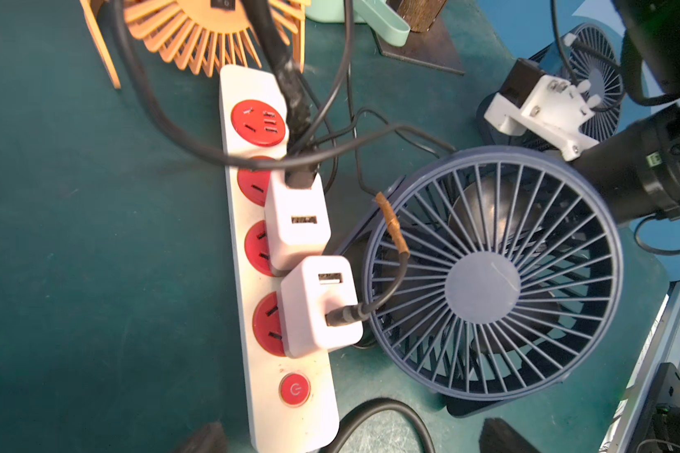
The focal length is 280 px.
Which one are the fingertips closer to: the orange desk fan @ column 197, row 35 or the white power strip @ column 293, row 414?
white power strip
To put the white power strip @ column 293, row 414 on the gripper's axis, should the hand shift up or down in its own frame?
down
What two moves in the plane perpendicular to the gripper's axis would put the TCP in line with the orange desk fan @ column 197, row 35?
0.101 m to the left / 0.126 m up
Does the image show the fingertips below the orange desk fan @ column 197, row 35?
yes
